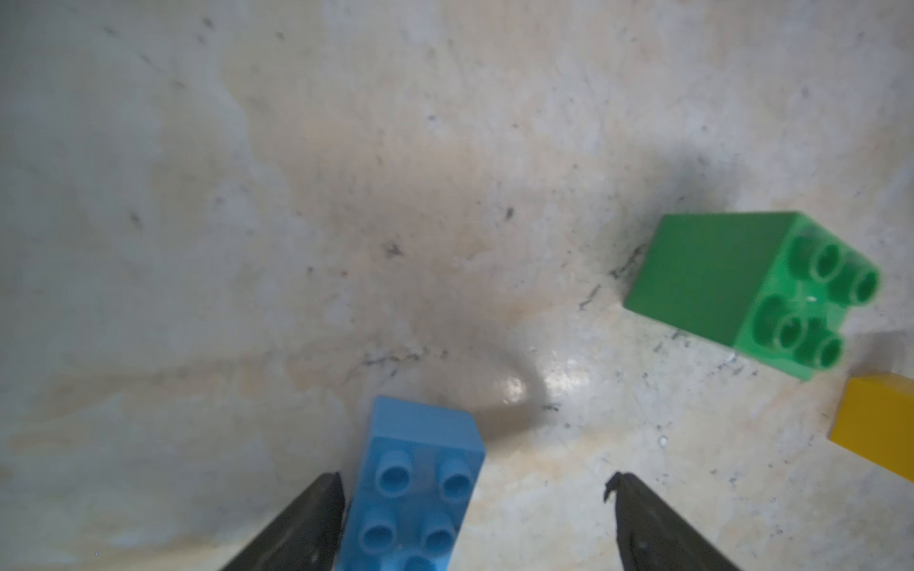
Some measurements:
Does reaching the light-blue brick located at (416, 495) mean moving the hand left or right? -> left
